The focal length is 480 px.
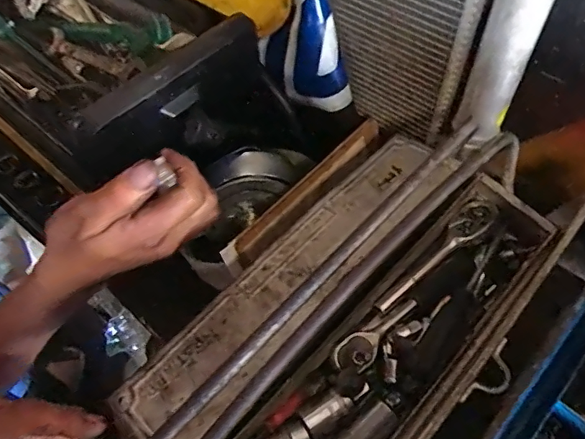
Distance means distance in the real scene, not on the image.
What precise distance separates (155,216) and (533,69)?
0.399 m

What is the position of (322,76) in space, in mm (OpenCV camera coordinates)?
(32, -151, 510)

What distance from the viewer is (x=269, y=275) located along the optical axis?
383 mm

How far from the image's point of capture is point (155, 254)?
348mm

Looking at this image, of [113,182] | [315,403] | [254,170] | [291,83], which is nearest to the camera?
[113,182]

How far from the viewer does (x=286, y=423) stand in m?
0.353

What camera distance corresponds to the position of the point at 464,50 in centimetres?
42.0

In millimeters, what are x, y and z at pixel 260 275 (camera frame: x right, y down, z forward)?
(-25, 44, 381)

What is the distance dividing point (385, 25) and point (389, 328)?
11.22 inches

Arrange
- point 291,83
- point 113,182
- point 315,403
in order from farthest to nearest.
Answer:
1. point 291,83
2. point 315,403
3. point 113,182

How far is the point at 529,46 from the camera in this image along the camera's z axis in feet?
1.218

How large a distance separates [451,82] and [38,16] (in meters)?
0.484

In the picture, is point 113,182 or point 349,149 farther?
point 349,149

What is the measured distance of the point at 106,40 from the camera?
504 millimetres

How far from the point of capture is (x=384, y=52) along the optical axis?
1.587 ft

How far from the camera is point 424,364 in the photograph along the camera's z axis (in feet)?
1.244

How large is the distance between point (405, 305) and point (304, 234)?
0.103 metres

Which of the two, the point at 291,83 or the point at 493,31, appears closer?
the point at 493,31

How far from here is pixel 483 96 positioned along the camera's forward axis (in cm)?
41.2

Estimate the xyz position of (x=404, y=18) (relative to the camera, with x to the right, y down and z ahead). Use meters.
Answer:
(0.104, -0.187, 0.450)

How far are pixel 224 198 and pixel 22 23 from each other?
351 millimetres

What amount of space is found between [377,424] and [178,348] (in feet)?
0.507

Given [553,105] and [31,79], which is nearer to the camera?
[553,105]
